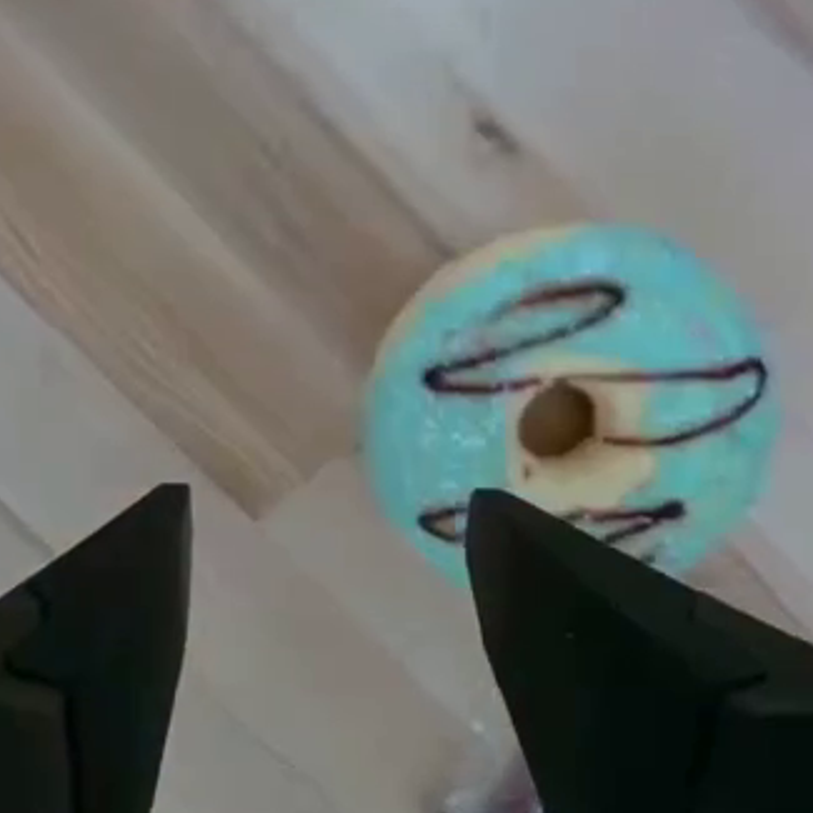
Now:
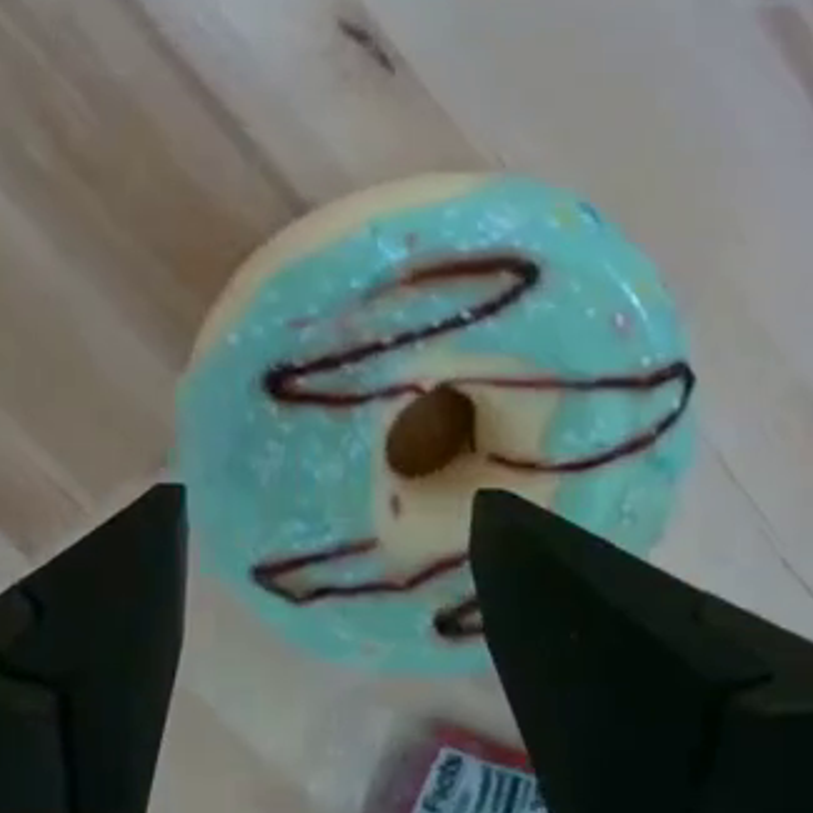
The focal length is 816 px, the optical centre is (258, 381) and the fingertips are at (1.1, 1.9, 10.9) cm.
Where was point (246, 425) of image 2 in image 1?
[411, 409]
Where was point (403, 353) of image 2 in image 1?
[524, 356]
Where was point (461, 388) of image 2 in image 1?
[574, 382]
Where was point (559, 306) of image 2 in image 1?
[644, 318]
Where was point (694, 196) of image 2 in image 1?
[776, 230]
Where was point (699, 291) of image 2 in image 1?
[788, 305]
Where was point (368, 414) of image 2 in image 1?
[501, 401]
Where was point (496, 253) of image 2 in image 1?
[590, 281]
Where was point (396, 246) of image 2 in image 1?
[516, 279]
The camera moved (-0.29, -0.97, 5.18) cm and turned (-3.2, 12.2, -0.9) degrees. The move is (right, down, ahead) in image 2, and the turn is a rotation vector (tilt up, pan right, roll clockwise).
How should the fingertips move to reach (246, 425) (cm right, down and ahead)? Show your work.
Same point in image 1: (411, 409)
Lens distortion: small
With the camera's turn undone = (411, 409) rotated by (3.2, -12.2, 0.9) degrees = (235, 364)
Disparity in y = 364 - 425 = -61 px
Pixels from centre = 364 - 381 = -17 px
Depth = (focal length * move down - pixels from centre * move ahead) / disparity = (816 * (-0.97) - (-17) * 5.18) / (-61) = (-791.52 - (-88.06)) / (-61) = -703.46 / (-61) = 11.5 cm
Right of the camera = (x - centre x) * depth / focal length = (246 - 258) * 11.5 / 816 = -0.2 cm
Down from the camera = (y - centre y) * depth / focal length = (425 - 381) * 11.5 / 816 = 0.6 cm
From the fingertips = (right, down, depth) - fingertips = (-0.2, 0.6, 11.5) - (1.1, 1.9, 10.9) = (-1.3, -1.3, 0.6) cm
Between the fingers? maybe
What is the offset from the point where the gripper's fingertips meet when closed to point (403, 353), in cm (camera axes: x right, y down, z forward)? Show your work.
Same point in image 1: (524, 356)
Lens distortion: small
With the camera's turn undone = (524, 356) rotated by (3.2, -12.2, 0.9) degrees = (343, 315)
Disparity in x = 343 - 403 = -60 px
Pixels from centre = 343 - 258 = 85 px
Depth = (focal length * move right - pixels from centre * move ahead) / disparity = (816 * (-0.29) - 85 * 5.18) / (-60) = (-236.64 - 440.3) / (-60) = -676.94 / (-60) = 11.3 cm
Right of the camera = (x - centre x) * depth / focal length = (403 - 258) * 11.3 / 816 = 2.0 cm
Down from the camera = (y - centre y) * depth / focal length = (353 - 381) * 11.3 / 816 = -0.4 cm
From the fingertips = (right, down, depth) - fingertips = (2.0, -0.4, 11.3) - (1.1, 1.9, 10.9) = (0.9, -2.3, 0.4) cm
Between the fingers? no
